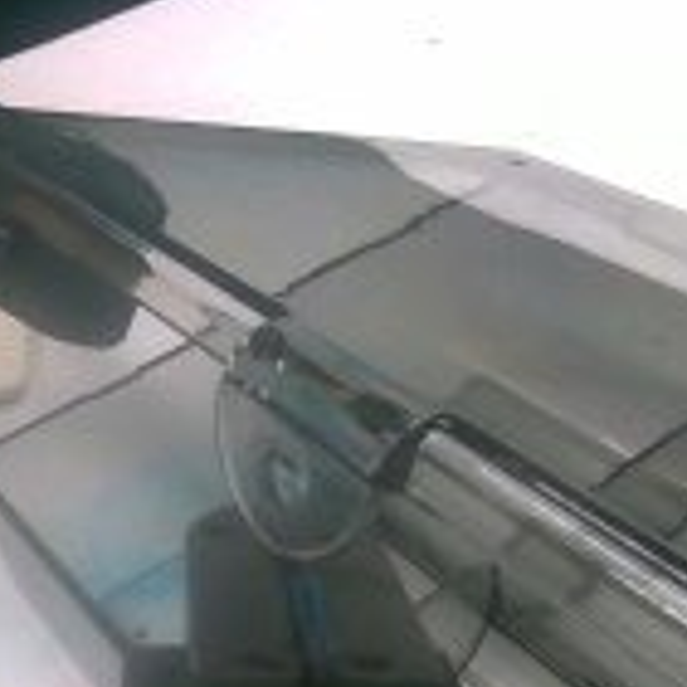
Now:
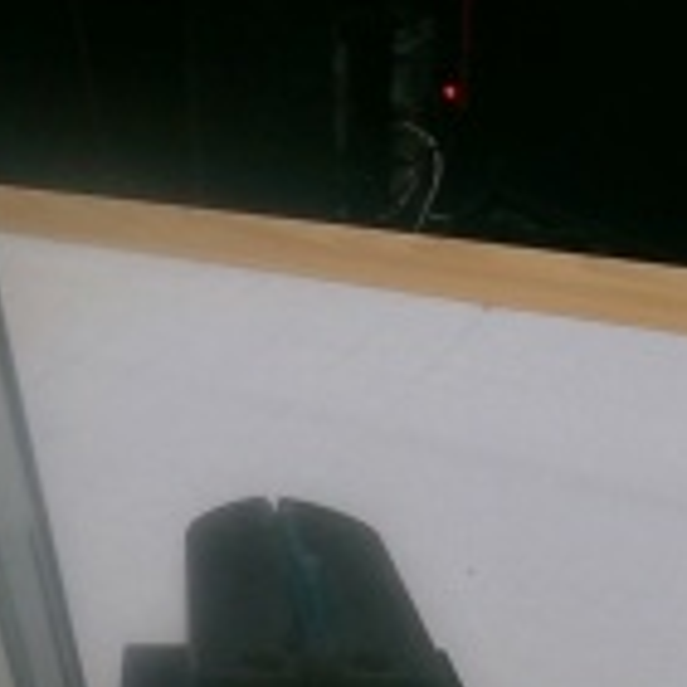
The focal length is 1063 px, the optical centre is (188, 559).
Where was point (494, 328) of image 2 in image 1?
out of view
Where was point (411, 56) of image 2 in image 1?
out of view
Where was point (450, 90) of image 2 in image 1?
out of view
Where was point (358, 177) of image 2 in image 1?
out of view
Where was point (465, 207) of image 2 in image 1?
out of view
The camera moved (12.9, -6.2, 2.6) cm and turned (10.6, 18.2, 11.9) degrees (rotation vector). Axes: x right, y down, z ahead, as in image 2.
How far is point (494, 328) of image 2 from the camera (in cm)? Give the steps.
Same point in image 1: out of view, so can't triangulate
Depth ≈ 35.9 cm
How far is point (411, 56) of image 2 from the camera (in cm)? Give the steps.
Same point in image 1: out of view, so can't triangulate
Depth ≈ 169.5 cm
